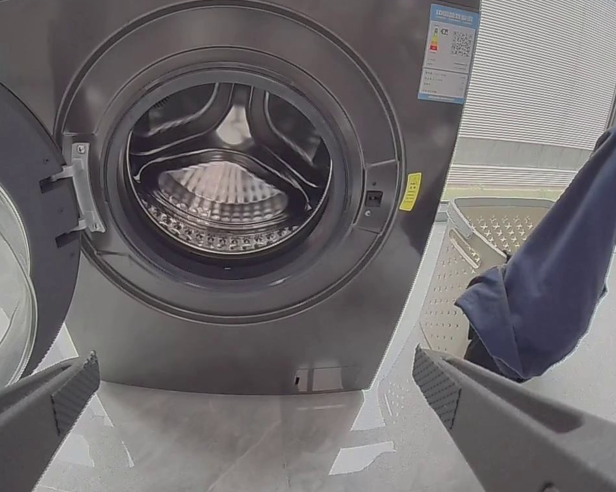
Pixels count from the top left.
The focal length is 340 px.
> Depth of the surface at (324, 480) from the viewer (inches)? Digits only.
22
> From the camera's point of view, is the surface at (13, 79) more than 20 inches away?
no
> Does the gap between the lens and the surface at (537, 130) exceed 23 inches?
yes
